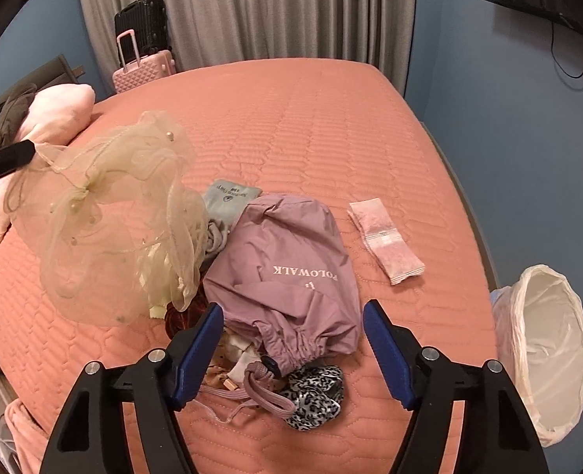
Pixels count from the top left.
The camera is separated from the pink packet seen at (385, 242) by 22.2 centimetres.
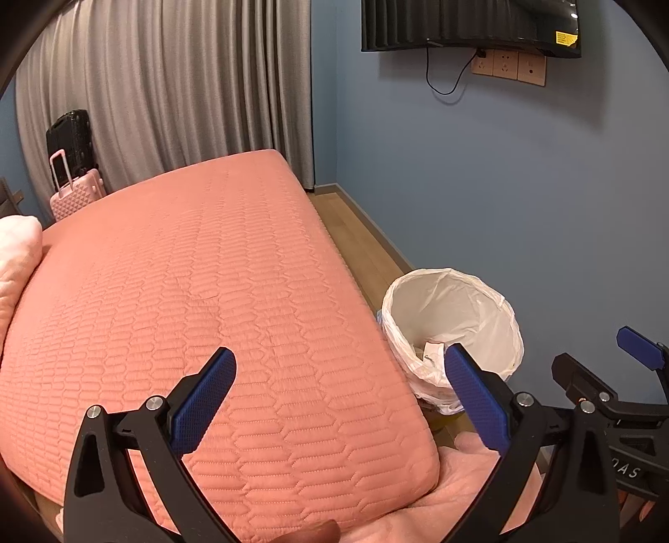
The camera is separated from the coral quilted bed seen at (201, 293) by 44.0 centimetres.
